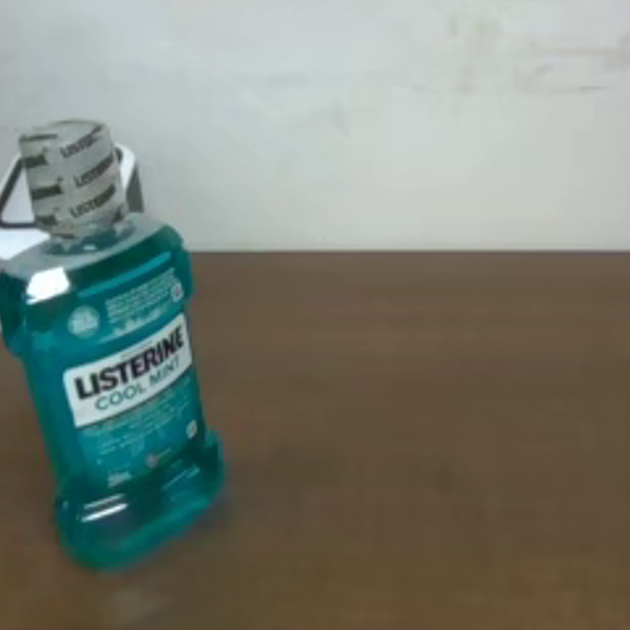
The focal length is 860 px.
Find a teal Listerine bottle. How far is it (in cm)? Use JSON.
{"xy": [95, 290], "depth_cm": 31.5}
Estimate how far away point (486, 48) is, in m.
0.565
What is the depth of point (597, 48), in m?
0.556
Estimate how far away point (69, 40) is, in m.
0.594
